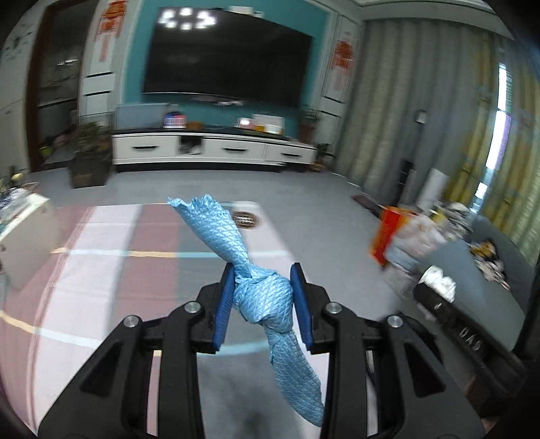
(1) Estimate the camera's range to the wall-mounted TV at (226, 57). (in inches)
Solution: Approx. 60.6 inches.
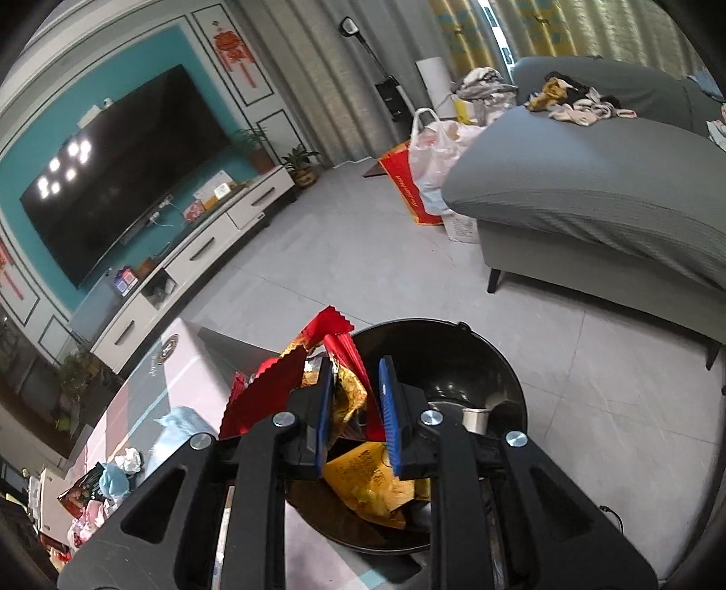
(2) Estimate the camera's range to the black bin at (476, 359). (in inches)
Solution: Approx. 9.4 inches.
